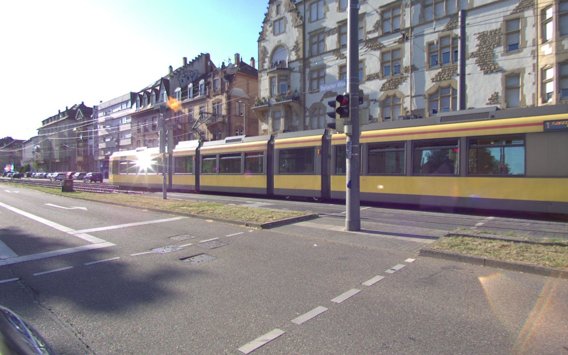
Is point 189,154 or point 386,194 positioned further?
point 189,154

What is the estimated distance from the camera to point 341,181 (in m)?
13.7

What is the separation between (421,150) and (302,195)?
18.5 feet

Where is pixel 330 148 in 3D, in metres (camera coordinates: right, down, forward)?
(1.99, -1.22, 14.04)

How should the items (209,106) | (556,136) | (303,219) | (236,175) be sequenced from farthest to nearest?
1. (209,106)
2. (236,175)
3. (556,136)
4. (303,219)

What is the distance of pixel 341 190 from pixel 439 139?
432cm

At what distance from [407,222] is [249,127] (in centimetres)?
3724

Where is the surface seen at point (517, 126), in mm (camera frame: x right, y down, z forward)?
(6905, -1467, 9550)

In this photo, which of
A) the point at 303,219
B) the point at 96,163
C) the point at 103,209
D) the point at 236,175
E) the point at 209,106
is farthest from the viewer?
the point at 96,163

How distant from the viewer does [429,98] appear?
25127 mm

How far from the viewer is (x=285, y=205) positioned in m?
14.2

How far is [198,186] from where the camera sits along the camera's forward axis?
20.7 meters

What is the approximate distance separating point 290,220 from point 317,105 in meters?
24.6

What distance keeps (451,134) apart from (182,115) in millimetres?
44119

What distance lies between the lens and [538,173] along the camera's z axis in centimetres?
927

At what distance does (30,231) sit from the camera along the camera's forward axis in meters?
8.63

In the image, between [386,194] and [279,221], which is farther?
[386,194]

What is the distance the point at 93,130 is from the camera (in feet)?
232

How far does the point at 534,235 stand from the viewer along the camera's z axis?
23.4ft

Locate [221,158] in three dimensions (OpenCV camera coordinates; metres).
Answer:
(-3.64, -1.08, 18.94)

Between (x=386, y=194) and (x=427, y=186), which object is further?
(x=386, y=194)

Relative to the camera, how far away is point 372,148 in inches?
601

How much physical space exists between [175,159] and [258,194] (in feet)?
28.4
